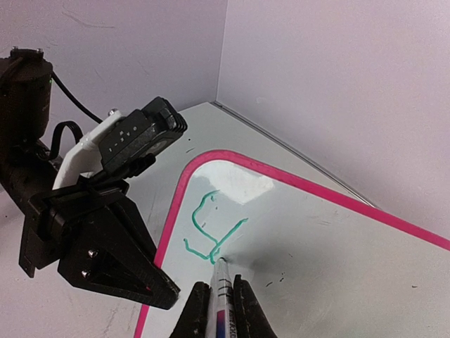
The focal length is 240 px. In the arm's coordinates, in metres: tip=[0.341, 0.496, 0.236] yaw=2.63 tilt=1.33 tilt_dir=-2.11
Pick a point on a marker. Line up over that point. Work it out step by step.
Marker: pixel (221, 285)
Where the gripper would land: (225, 290)
Error right in the picture ~ -0.003 m
Error up in the picture ~ -0.001 m
Picture right, in the arm's axes = (cos(yaw), sin(yaw)) = (cos(2.63), sin(2.63)) = (-0.872, 0.490)
Picture up, in the arm's axes = (-sin(yaw), cos(yaw)) = (-0.490, -0.872)
Move = error right * picture right + error up * picture up = -0.003 * (-0.872, 0.490) + (-0.001) * (-0.490, -0.872) = (0.003, -0.001) m
Goal = tip + move = (0.341, 0.496) + (0.003, -0.001) = (0.344, 0.495) m
Distance to move = sqrt(0.003**2 + (-0.001)**2) = 0.003 m
Lined up before moving (within 0.02 m)? 0.003 < 0.02, so yes
